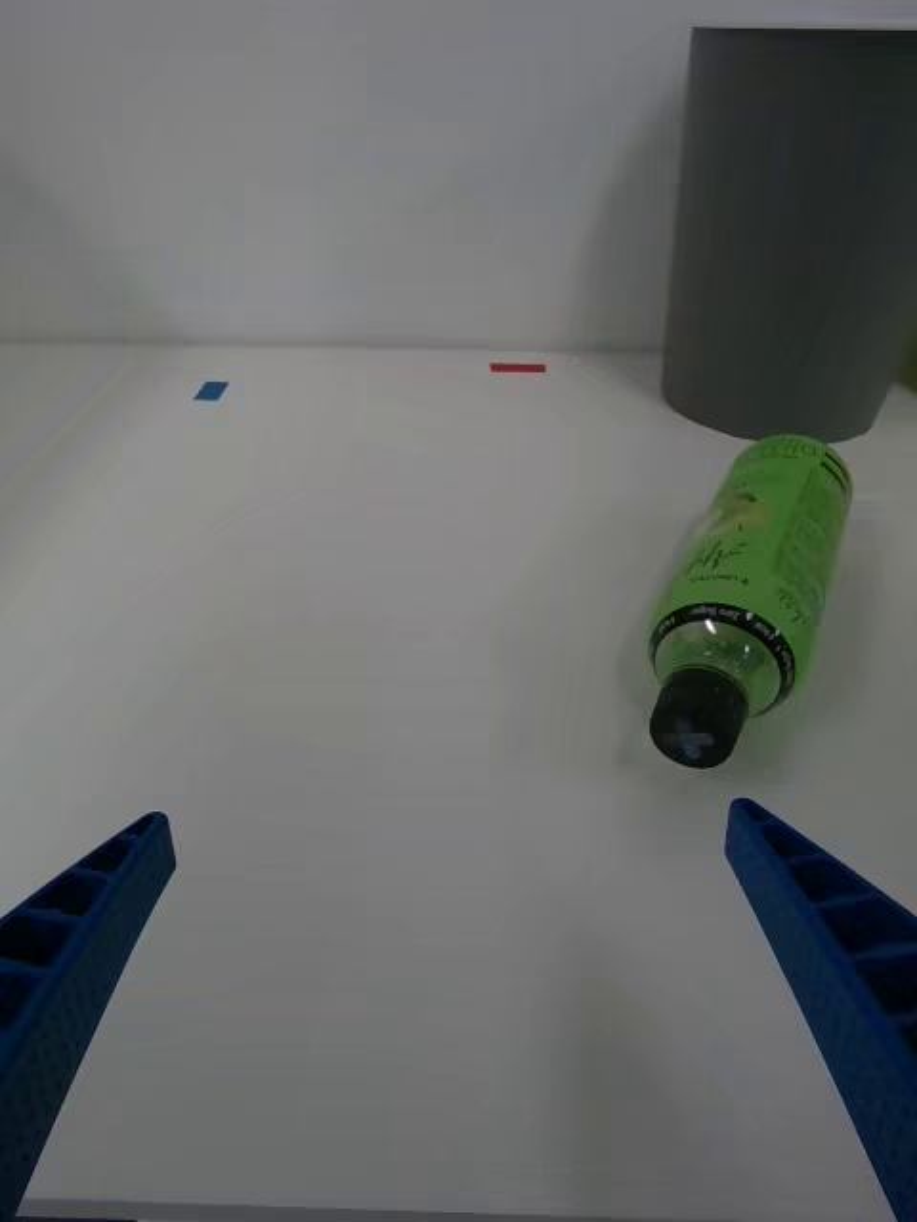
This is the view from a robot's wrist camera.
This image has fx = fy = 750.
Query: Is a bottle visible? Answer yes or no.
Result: Yes
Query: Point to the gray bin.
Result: (791,231)
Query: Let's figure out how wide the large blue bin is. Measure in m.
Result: The camera can't see the large blue bin from here.
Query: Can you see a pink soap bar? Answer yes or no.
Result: No
